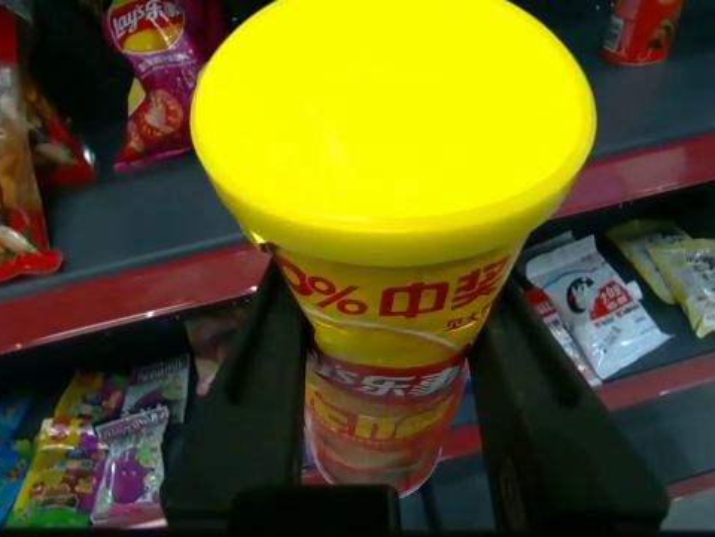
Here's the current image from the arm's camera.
(1) Estimate how far from the lens the surface at [696, 145] is. I need it in mm. A rough figure will do. Answer in a sentence.
Solution: I'd say 414 millimeters.
(2) I want to know how far the surface at [46, 228] is from the camera. I need it in mm. A rough figure will do. Answer in a sentence.
Solution: It's about 428 millimeters away.
(3) Need the farther of the surface at [106, 251] and the surface at [404, 369] from the camera. Answer in a sentence.
Solution: The surface at [106, 251] is farther.
(4) How far away from the viewer does the surface at [215, 494] sit? I need it in mm. A rough figure will do. Answer in a sentence.
Solution: That's 67 millimeters.
(5) what is distance of the surface at [662, 269] to the camera
I need it in mm. A rough figure will do. Tell me briefly.
Solution: 836 millimeters from the camera.
